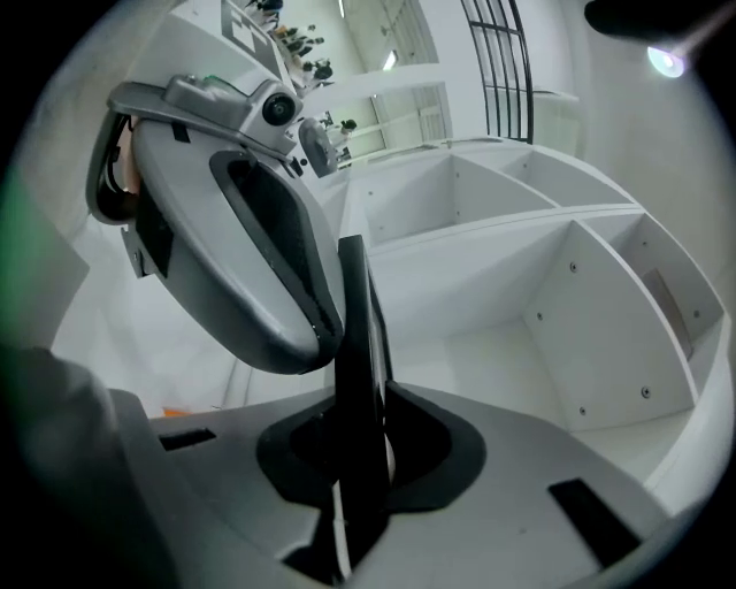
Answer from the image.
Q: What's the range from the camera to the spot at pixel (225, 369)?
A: Roughly 17.0 inches.
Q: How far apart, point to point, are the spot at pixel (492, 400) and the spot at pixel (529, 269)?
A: Roughly 9.7 inches.
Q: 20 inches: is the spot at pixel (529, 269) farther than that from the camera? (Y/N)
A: N.
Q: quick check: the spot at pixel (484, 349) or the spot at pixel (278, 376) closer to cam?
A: The spot at pixel (484, 349).
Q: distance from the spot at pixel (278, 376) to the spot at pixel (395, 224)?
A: Roughly 25.6 inches.
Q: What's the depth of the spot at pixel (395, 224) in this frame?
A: Roughly 25.9 inches.
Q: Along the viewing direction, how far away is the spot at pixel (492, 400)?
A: Roughly 10.3 inches.
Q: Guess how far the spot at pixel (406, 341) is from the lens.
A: Roughly 14.3 inches.
